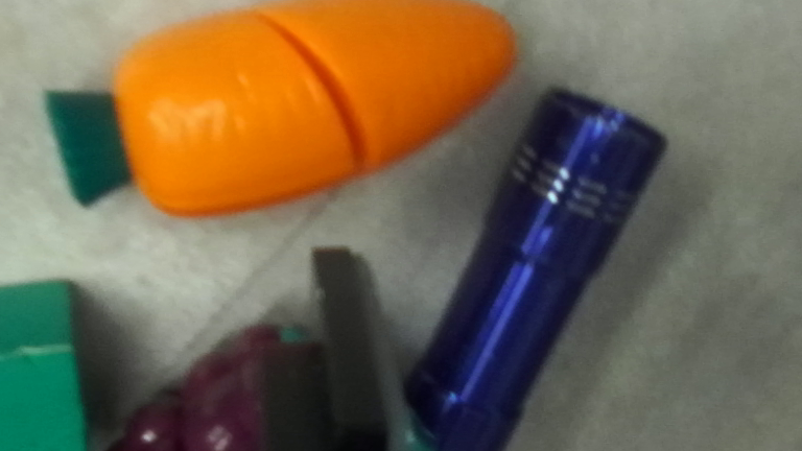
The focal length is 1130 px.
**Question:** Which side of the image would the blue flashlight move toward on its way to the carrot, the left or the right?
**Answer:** left

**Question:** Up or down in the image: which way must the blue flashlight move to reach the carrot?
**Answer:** up

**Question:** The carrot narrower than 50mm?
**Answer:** yes

